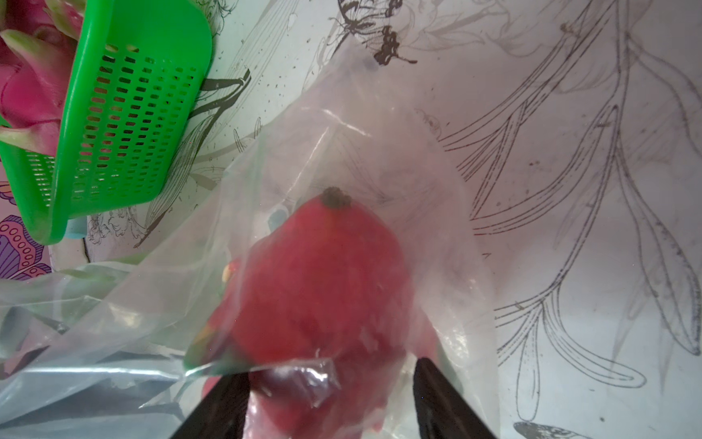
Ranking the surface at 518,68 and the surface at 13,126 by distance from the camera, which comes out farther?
My answer is the surface at 13,126.
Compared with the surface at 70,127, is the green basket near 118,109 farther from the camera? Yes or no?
Yes.
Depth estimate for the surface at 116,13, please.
About 6.1 inches.
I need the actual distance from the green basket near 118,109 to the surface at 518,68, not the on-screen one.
Straight line: 10.2 inches.
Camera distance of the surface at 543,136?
It's about 5.2 inches away.
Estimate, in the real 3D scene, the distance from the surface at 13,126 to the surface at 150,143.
Around 4.6 inches, point to point.
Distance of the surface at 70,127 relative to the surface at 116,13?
It's about 2.9 inches.
